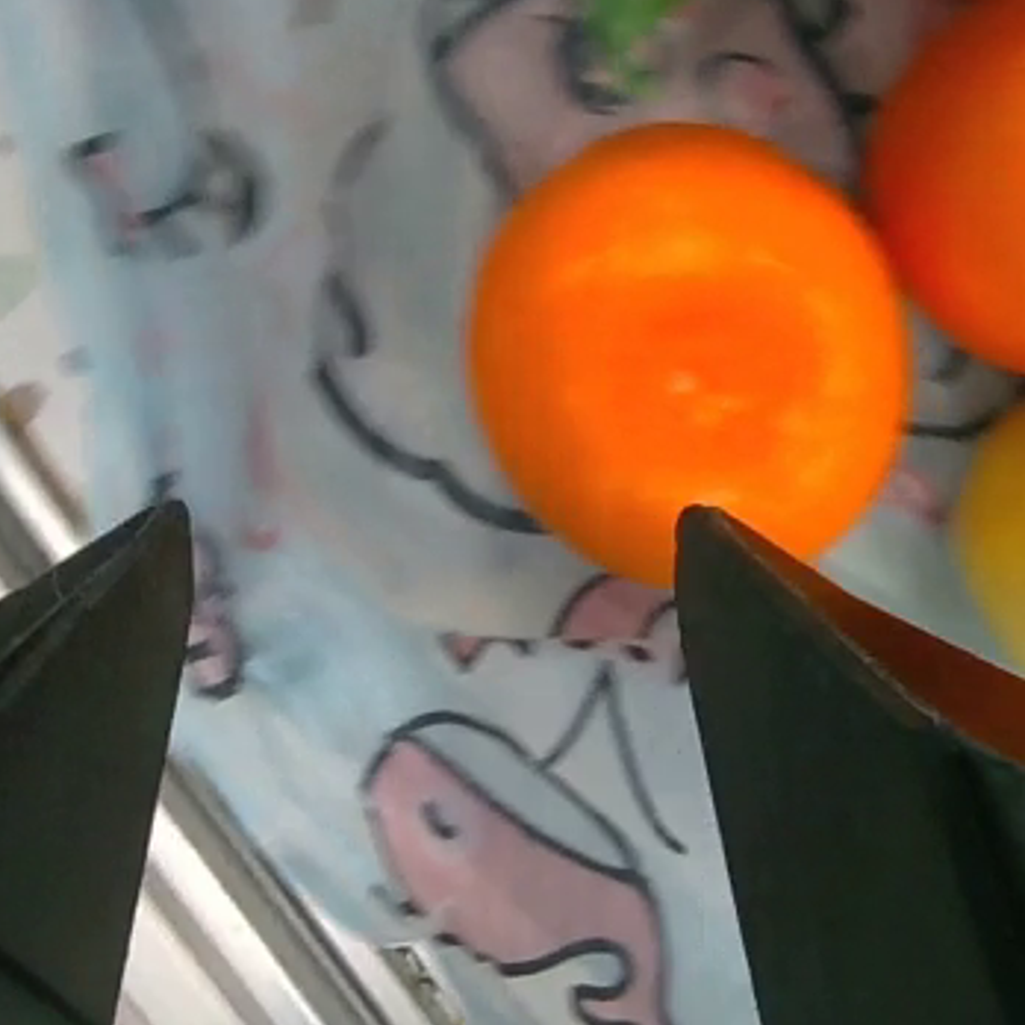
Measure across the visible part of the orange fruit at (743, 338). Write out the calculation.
Physical span ≈ 7.5 cm
Edges: (471, 390), (899, 309)
Span in the image = √((899 − 471)² + (390 − 309)²) = 436 px
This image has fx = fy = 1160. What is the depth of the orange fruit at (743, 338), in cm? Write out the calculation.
Distance = focal length × physical span ÷ span in the image = 1160 × 7.5 ÷ 436 = 20.0 cm
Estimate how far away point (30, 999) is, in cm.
9.3
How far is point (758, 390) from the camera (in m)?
0.192
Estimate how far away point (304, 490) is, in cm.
26.5
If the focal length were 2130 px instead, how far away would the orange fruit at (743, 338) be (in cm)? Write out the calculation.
Distance = focal length × physical span ÷ span in the image = 2130 × 7.5 ÷ 436 = 36.6 cm
